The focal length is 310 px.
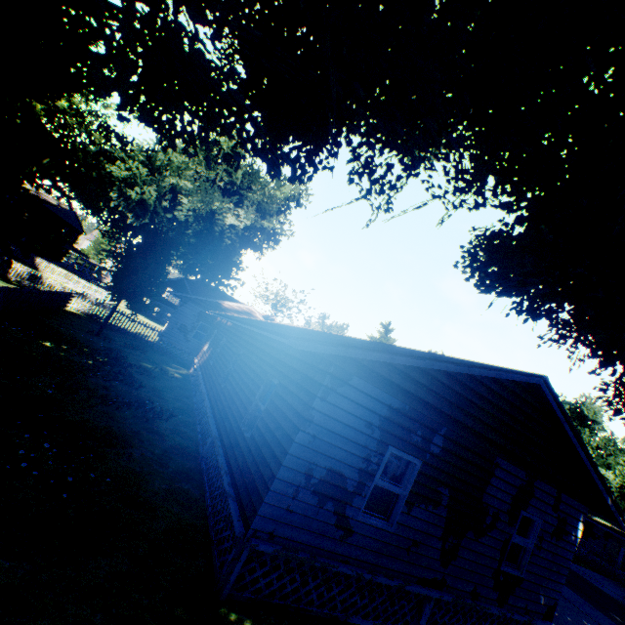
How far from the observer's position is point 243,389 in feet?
32.9

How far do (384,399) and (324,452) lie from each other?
5.36ft

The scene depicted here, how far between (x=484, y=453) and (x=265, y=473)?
5.52 meters

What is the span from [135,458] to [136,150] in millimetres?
40912

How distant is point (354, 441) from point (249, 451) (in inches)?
100

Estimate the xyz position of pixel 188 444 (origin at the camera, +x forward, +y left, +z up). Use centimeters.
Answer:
(1079, 427, -457)

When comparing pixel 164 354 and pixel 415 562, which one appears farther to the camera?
pixel 164 354

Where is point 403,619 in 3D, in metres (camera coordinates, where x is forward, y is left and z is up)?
(7.07, -2.07, -6.95)

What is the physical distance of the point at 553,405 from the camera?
26.2 feet

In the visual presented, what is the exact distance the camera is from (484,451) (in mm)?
7809

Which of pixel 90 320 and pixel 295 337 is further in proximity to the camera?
pixel 90 320

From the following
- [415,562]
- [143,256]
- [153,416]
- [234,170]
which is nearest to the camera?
[415,562]

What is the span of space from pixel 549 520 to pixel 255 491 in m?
8.71

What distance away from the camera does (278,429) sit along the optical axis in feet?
21.6

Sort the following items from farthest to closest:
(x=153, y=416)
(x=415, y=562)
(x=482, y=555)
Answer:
(x=153, y=416) → (x=482, y=555) → (x=415, y=562)

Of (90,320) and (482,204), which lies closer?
(482,204)

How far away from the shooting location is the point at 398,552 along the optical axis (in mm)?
6859

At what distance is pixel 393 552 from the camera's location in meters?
6.80

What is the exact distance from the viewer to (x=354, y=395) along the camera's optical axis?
6.30 meters

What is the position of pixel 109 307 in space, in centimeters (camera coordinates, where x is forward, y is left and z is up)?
(2339, 1517, 40)

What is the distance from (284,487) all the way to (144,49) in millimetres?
6566

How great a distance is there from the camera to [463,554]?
762cm

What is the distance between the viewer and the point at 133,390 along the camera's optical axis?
13148 mm
